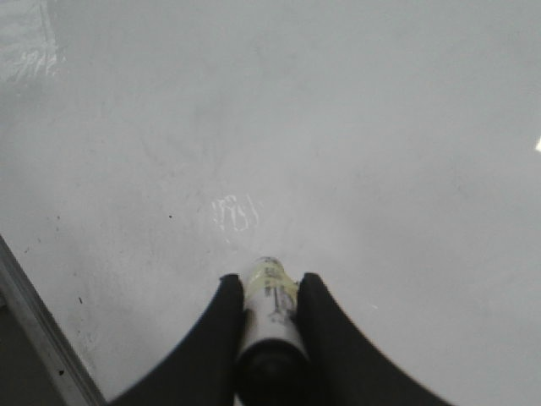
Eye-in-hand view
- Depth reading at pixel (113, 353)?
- 0.228 m
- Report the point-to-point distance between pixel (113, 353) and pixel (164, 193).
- 0.092 m
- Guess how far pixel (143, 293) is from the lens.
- 0.232 m
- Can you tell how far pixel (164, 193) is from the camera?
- 0.245 m
